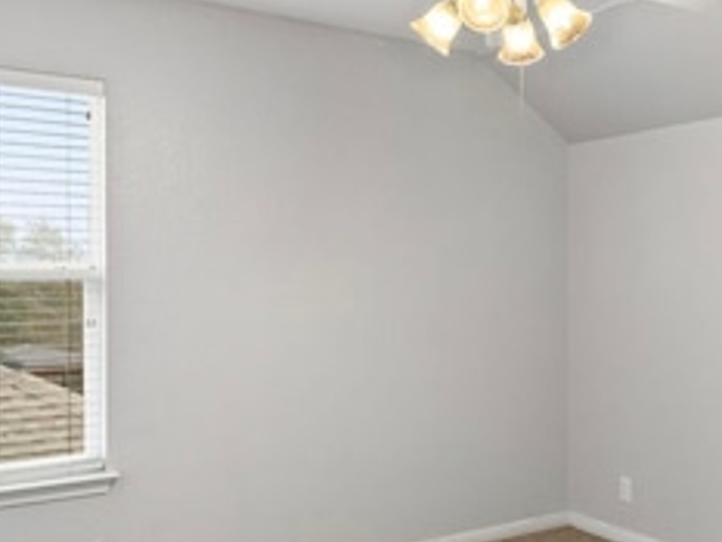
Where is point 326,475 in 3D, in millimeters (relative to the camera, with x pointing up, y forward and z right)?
(-869, 4264, -118)

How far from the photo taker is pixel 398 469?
14.5ft

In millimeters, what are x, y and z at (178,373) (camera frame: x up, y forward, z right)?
(-393, 3985, -656)

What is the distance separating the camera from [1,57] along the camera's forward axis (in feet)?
12.2

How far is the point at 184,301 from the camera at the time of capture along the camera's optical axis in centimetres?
399

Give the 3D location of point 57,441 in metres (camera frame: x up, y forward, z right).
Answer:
(-0.62, 3.85, -1.04)

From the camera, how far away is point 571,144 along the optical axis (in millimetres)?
4811

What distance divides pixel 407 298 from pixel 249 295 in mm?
723

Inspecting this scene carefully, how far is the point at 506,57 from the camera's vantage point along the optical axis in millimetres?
2364

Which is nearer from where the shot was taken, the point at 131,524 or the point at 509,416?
the point at 131,524

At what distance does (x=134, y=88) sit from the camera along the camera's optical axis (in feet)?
12.8

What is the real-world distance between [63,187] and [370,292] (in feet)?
4.12

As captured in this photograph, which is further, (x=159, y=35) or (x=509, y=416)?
(x=509, y=416)

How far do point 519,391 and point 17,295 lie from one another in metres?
2.21

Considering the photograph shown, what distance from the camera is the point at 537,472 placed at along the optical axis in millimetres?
4785

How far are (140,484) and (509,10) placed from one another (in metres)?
2.47

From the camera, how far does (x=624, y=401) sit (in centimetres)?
449

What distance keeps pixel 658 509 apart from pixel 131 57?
2895 mm

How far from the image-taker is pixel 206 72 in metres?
4.02

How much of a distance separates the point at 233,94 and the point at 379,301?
1.05m
